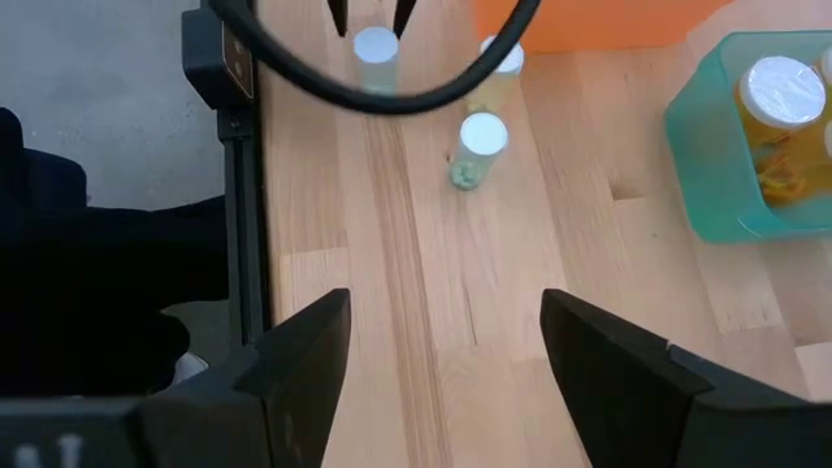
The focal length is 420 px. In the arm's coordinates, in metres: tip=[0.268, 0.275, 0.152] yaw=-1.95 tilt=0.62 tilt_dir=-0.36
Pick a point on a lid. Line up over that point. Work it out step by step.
Lid: at (781, 85)
Spot straight below the gripper: (435, 330)
Gap right in the image: about 0.206 m
Gap up in the image: about 0.140 m
Image right, in the arm's axes = (cos(yaw), sin(yaw)) = (cos(-1.95), sin(-1.95)) = (-0.370, -0.929)
Image up, in the arm's axes = (-sin(yaw), cos(yaw)) = (0.929, -0.370)
Move = gap right * image right + gap up * image up = 0.206 * (-0.370, -0.929) + 0.140 * (0.929, -0.370) = (0.054, -0.243) m
Target = tip + move = (0.268, 0.275) + (0.054, -0.243) = (0.322, 0.032) m
Distance to move = sqrt(0.054^2 + (-0.243)^2) = 0.249 m
Lined up already (within 0.02 m)? 0.249 >= 0.02, so no
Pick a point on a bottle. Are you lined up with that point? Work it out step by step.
Bottle: at (484, 131)
Spot straight below the gripper: (435, 330)
Gap right in the image: about 0.027 m
Gap up in the image: about 0.109 m
Image right, in the arm's axes = (cos(yaw), sin(yaw)) = (cos(-1.95), sin(-1.95)) = (-0.370, -0.929)
Image up, in the arm's axes = (-sin(yaw), cos(yaw)) = (0.929, -0.370)
Move = gap right * image right + gap up * image up = 0.027 * (-0.370, -0.929) + 0.109 * (0.929, -0.370) = (0.091, -0.065) m
Target = tip + move = (0.268, 0.275) + (0.091, -0.065) = (0.359, 0.210) m
Distance to move = sqrt(0.091^2 + (-0.065)^2) = 0.112 m
Lined up (within 0.02 m)? 0.112 >= 0.02, so no
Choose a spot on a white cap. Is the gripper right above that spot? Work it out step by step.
White cap: at (373, 43)
Spot straight below the gripper: (435, 330)
Gap right in the image: about -0.038 m
Gap up in the image: about 0.166 m
Image right, in the arm's axes = (cos(yaw), sin(yaw)) = (cos(-1.95), sin(-1.95)) = (-0.370, -0.929)
Image up, in the arm's axes = (-sin(yaw), cos(yaw)) = (0.929, -0.370)
Move = gap right * image right + gap up * image up = -0.038 * (-0.370, -0.929) + 0.166 * (0.929, -0.370) = (0.168, -0.026) m
Target = tip + move = (0.268, 0.275) + (0.168, -0.026) = (0.436, 0.249) m
Distance to move = sqrt(0.168^2 + (-0.026)^2) = 0.170 m
Lined up (within 0.02 m)? 0.170 >= 0.02, so no
